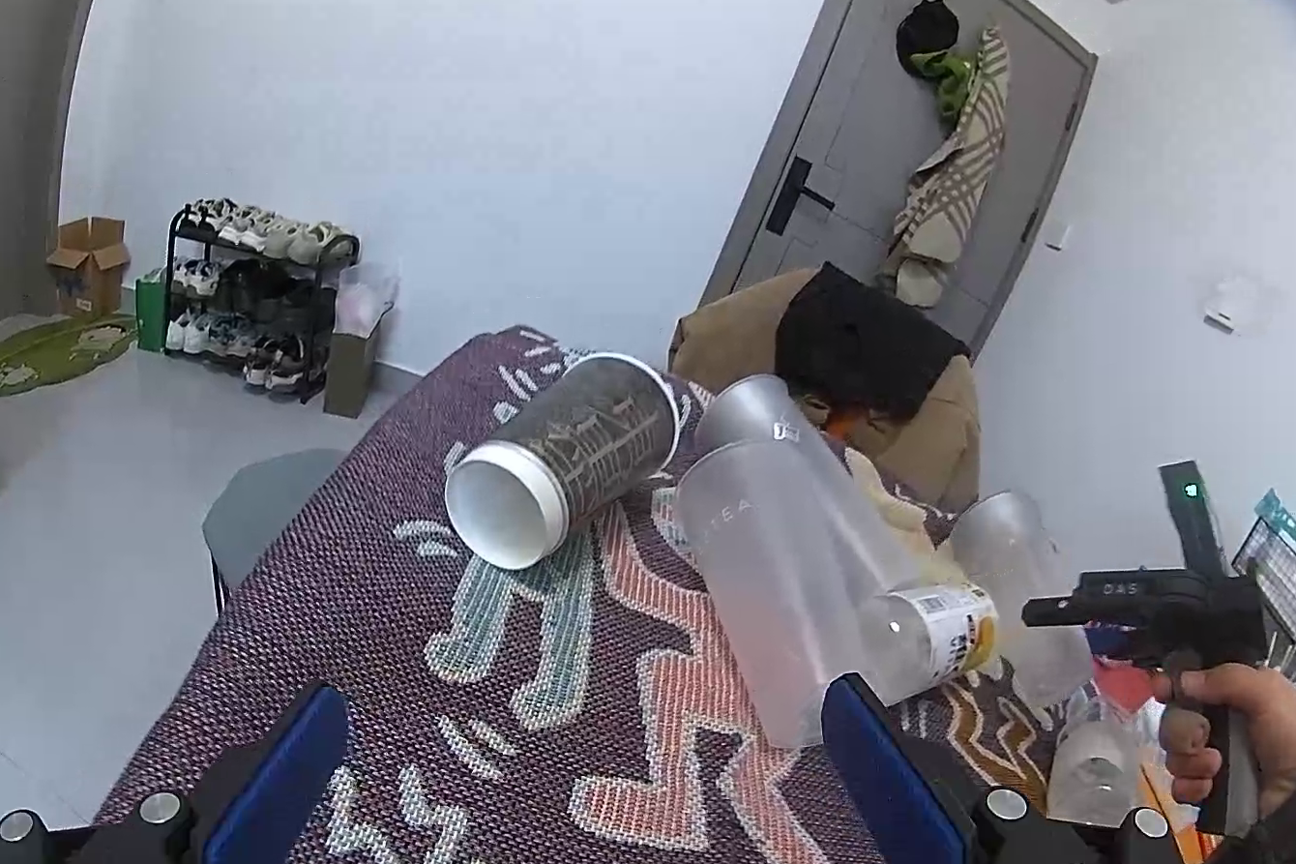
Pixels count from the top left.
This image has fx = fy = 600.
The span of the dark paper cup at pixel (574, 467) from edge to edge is 6.8 centimeters.
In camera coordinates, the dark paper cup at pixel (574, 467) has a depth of 28.5 centimeters.
